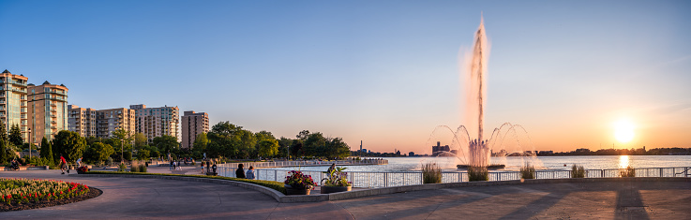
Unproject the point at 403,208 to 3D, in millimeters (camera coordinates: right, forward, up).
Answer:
(1862, 15172, -3153)

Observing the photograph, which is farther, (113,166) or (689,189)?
(113,166)

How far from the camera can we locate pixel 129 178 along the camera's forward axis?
3391 centimetres

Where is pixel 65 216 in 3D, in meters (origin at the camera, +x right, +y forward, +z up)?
(-8.02, 13.55, -3.06)

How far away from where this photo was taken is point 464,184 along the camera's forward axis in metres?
23.0

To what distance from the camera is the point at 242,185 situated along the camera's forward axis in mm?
23906

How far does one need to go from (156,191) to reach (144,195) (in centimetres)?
198

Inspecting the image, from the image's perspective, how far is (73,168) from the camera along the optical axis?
57844 millimetres

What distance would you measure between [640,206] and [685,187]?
9.83 meters

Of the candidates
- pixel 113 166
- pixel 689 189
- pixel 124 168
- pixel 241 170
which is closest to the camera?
pixel 689 189

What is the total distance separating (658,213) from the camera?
13.7 metres

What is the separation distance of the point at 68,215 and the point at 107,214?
1003mm

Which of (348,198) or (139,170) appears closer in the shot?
(348,198)

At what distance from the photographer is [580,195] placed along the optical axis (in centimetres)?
1923

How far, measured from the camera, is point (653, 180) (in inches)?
1075

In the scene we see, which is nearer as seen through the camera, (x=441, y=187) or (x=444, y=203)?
(x=444, y=203)

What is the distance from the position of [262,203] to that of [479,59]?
48098 mm

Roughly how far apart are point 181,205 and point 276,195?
11.3 feet

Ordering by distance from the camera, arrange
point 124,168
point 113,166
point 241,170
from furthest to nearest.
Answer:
point 113,166 → point 124,168 → point 241,170

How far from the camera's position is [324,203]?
16422mm

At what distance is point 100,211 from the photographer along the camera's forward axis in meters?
15.0

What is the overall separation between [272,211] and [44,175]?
110 ft

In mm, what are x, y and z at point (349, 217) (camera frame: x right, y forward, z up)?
(106, 13406, -3051)
